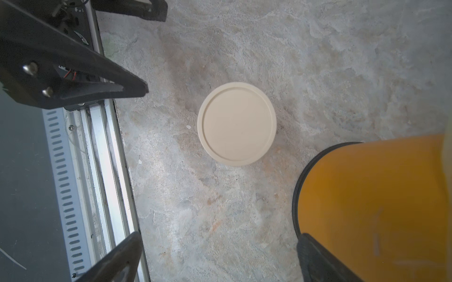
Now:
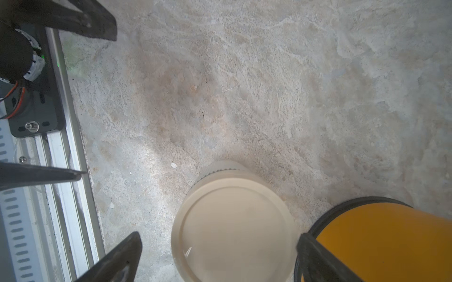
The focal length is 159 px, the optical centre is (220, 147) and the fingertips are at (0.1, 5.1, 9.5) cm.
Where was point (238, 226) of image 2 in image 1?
[239, 116]
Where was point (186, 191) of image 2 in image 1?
[199, 142]
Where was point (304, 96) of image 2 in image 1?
[287, 68]
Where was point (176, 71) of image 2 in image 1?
[188, 55]
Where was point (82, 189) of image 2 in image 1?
[116, 150]
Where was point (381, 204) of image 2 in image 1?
[356, 144]
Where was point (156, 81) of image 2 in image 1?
[173, 64]
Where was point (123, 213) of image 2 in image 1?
[149, 167]
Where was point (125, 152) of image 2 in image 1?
[150, 118]
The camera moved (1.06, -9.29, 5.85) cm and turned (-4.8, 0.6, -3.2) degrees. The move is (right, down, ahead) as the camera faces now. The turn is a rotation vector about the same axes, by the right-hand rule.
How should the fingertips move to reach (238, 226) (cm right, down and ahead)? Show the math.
Same point in image 1: (239, 116)
Lens distortion: small
Corrected for the turn = (239, 116) rotated by (4.8, -0.6, 3.2) degrees = (240, 103)
Parallax in y = 103 − 226 = -123 px
Pixels from centre = 103 − 147 = -44 px
Depth = (focal length × move down − pixels from centre × move ahead) ÷ parallax = (159 × (-9.29) − (-44) × 5.85) ÷ (-123) = (-1477.11 − (-257.4)) ÷ (-123) = -1219.71 ÷ (-123) = 9.9 cm
Right of the camera ≈ 1.1 cm
Down from the camera ≈ 4.6 cm
From the fingertips = (right, down, depth) − fingertips = (1.1, 4.6, 9.9) − (0.1, 5.1, 9.5) = (1.0, -0.5, 0.4) cm
Between the fingers? maybe
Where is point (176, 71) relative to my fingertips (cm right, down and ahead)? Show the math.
Same point in image 1: (188, 55)
Lens distortion: small, but non-square pixels can throw off triangulation
Depth by eye ≈ 24.6 cm
Right of the camera ≈ -6.8 cm
Down from the camera ≈ -11.1 cm
From the fingertips = (right, down, depth) − fingertips = (-6.8, -11.1, 24.6) − (0.1, 5.1, 9.5) = (-6.9, -16.2, 15.1) cm
Between the fingers? no
